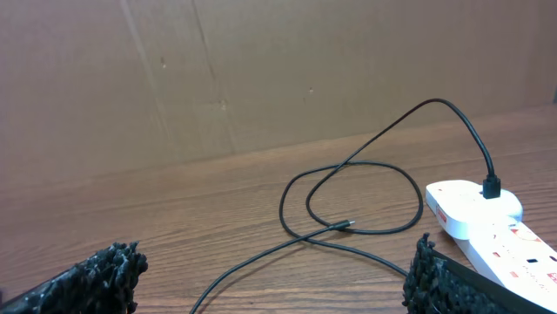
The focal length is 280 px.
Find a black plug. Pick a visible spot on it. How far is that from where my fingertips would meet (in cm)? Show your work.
Where the fingertips would meet: at (275, 259), depth ≈ 9.5 cm
Black plug: at (492, 182), depth ≈ 27.2 cm
Forward = object depth - fingertip depth = 27.2 - 9.5 = 17.7 cm
Right of the fingertips ≈ 21.1 cm
Down from the fingertips ≈ -0.9 cm
Distance = √(forward² + right² + down²) = √(17.7² + 21.1² + (-0.9)²) = 27.6 cm
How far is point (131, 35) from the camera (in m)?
0.568
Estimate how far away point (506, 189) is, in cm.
36.6
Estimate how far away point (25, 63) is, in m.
0.608
